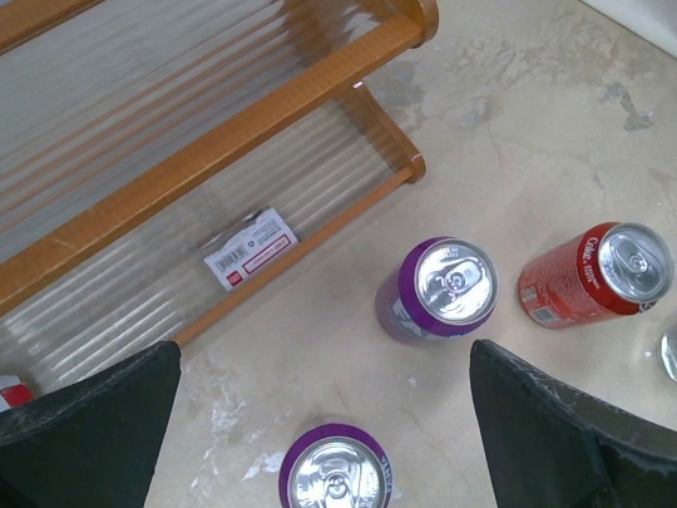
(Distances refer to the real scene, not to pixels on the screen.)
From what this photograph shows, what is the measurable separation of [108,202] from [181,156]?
4.3cm

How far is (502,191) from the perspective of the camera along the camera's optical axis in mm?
444

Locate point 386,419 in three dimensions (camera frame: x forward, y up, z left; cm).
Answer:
(38.4, -13.2, -3.9)

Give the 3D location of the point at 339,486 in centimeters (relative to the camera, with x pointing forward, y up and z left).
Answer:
(26.3, -12.7, 0.0)

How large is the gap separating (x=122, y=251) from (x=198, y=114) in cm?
13.8

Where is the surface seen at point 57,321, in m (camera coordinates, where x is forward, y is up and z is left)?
(0.383, -0.053, 0.220)

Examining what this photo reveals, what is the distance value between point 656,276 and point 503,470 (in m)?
0.260

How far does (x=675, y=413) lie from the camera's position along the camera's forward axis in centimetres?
40.3

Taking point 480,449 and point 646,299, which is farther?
point 480,449

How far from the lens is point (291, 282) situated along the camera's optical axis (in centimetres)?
40.7

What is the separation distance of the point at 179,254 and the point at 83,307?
0.085 meters

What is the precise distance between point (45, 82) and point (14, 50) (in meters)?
0.194

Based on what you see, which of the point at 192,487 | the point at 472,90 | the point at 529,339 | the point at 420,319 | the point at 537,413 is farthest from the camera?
the point at 472,90

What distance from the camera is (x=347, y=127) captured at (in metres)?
0.447

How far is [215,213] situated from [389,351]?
0.186 m

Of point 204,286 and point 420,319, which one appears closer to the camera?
point 420,319

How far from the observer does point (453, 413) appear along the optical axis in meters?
0.389

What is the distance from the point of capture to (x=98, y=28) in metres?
0.451

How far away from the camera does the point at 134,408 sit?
4.58 inches

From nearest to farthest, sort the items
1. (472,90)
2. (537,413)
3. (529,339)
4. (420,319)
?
(537,413) → (420,319) → (529,339) → (472,90)

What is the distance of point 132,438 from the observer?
0.114 metres

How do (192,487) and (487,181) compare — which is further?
(487,181)

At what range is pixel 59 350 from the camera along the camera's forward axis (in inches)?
14.87
